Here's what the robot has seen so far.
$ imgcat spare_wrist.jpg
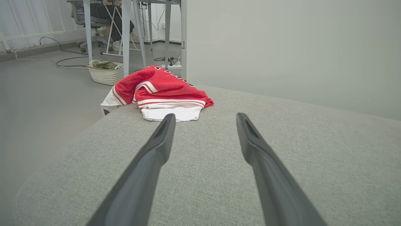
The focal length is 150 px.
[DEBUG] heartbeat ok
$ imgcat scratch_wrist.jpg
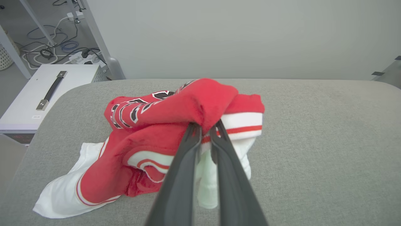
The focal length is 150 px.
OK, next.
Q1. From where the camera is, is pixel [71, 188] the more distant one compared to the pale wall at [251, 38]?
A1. No

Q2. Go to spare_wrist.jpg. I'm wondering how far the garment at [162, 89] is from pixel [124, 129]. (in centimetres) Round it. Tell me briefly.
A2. ~12 cm

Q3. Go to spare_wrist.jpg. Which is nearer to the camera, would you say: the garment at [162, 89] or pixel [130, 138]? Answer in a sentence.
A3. Pixel [130, 138] is in front.

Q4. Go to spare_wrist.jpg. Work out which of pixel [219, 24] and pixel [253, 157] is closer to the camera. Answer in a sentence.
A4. I'd say pixel [253, 157].

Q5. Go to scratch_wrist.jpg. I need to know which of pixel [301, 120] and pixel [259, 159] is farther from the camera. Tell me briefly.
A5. Probably pixel [301, 120].

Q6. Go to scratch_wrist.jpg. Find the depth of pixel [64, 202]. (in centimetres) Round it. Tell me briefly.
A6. Maybe 20 cm.

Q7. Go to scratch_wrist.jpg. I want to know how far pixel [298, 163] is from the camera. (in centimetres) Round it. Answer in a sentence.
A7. The camera is 28 cm from pixel [298, 163].

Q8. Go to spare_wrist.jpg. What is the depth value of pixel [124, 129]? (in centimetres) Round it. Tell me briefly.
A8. 33 cm or so.

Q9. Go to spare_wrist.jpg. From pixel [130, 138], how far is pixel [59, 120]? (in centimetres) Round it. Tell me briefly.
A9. ~99 cm

